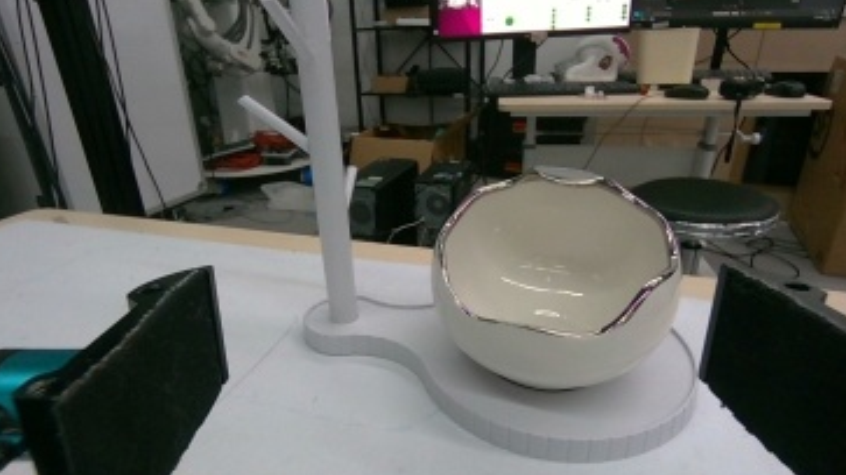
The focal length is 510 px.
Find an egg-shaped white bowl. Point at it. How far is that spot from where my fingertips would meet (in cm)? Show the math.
Where the fingertips would meet: pixel (448, 294), depth ≈ 11.2 cm
Egg-shaped white bowl: pixel (558, 271), depth ≈ 32.7 cm
Forward = object depth - fingertip depth = 32.7 - 11.2 = 21.5 cm
Right of the fingertips ≈ 8.8 cm
Down from the fingertips ≈ -0.2 cm
Straight-line distance = √(forward² + right² + down²) = √(21.5² + 8.8² + (-0.2)²) = 23.2 cm
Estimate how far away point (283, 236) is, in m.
0.582
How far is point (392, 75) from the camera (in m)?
3.123
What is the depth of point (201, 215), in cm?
258.9
